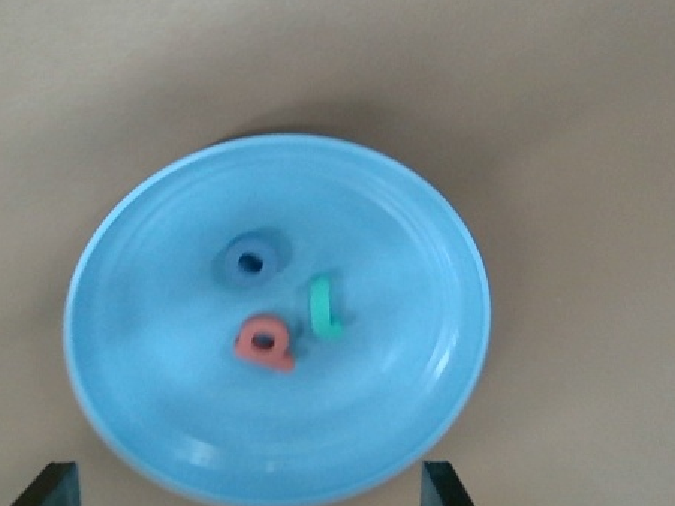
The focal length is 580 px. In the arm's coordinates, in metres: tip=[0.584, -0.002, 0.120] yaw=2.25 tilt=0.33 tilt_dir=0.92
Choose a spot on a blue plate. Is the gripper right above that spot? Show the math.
Blue plate: at (222, 240)
Going straight down, the gripper lands at: (244, 287)
Offset right in the picture ≈ -0.010 m
Offset up in the picture ≈ 0.023 m
Picture right, in the arm's axes = (cos(yaw), sin(yaw)) = (cos(2.25), sin(2.25)) = (-0.628, 0.778)
Picture up, in the arm's axes = (-sin(yaw), cos(yaw)) = (-0.778, -0.628)
Move = offset right × picture right + offset up × picture up = -0.010 × (-0.628, 0.778) + 0.023 × (-0.778, -0.628) = (-0.012, -0.022) m
Goal = tip + move = (0.584, -0.002) + (-0.012, -0.022) = (0.572, -0.024) m
Length of the move = √((-0.012)² + (-0.022)²) = 0.025 m
Lined up (within 0.02 m)? 0.025 ≥ 0.02, so no
